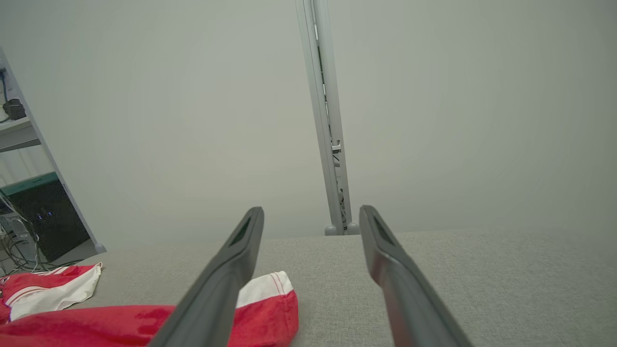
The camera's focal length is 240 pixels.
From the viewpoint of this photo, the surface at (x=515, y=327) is 219 millimetres away.
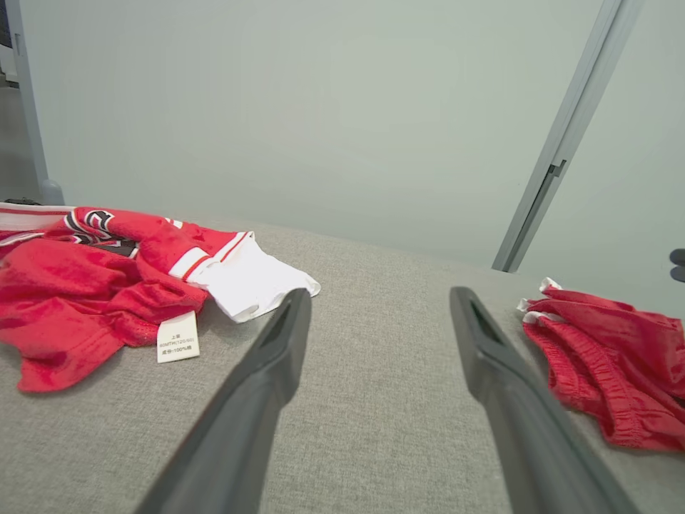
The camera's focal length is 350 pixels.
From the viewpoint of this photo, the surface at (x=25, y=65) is 663 millimetres away.
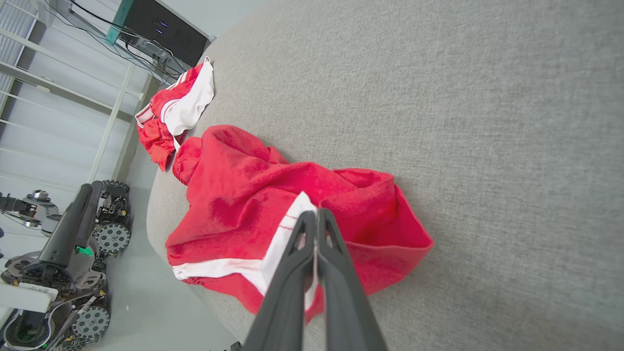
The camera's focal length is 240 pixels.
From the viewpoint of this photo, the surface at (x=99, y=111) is 1854 millimetres away.
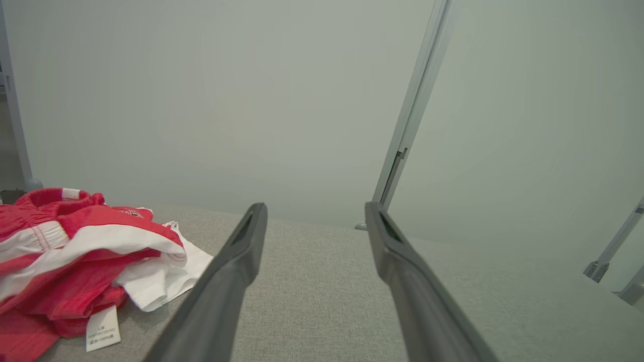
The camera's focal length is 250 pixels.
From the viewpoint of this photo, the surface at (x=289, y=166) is 705 millimetres away.
